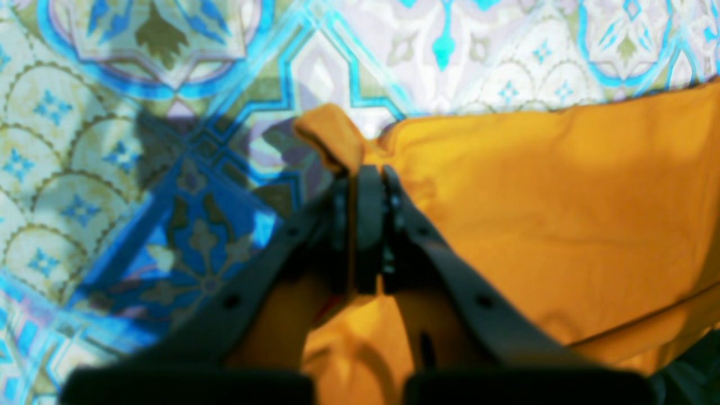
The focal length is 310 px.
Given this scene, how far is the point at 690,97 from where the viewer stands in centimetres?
20.0

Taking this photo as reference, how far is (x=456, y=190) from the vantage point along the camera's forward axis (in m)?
0.17

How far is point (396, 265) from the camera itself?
0.10 m

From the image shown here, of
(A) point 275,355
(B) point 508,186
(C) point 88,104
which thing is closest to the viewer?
(A) point 275,355

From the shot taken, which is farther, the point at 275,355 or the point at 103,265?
the point at 103,265

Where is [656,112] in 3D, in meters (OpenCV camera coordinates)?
(0.187, -0.059, 0.193)

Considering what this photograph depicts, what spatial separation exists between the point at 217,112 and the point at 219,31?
0.105 feet

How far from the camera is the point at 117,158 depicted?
0.415ft

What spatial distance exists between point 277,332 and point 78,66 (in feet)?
0.42

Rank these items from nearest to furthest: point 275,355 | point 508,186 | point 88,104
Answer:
1. point 275,355
2. point 88,104
3. point 508,186

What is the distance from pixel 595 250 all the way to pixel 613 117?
0.09 m

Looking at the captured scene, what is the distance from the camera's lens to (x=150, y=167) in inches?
5.16

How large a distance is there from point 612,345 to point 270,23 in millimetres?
326

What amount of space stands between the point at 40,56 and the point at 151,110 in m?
0.04

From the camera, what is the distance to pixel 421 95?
15.7cm

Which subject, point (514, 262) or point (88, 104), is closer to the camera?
point (88, 104)

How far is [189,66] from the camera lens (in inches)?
4.90

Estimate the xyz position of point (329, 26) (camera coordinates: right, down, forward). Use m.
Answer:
(-0.016, -0.080, 0.136)

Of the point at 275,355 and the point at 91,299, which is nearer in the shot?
the point at 275,355

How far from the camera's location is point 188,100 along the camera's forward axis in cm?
12.8

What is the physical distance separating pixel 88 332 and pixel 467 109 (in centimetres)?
22.0

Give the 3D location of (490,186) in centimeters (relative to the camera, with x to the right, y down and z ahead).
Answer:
(7.0, -1.1, 17.2)

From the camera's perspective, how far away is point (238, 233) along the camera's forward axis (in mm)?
150
